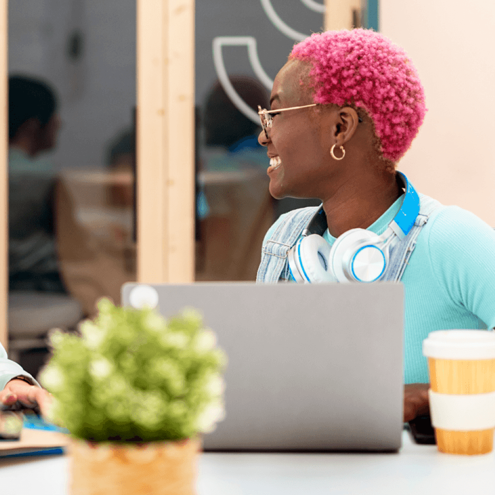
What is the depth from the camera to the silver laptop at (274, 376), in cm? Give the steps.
Opposite edges: (122, 302), (404, 302)
Actual size parallel to the image plane ≈ 33.9 cm
Size in the image = 404 - 122 = 282 px
Focal length ≈ 1970 px
Distance = focal length · actual size / size in the image = 1970 · 33.9 / 282 = 236.8 cm
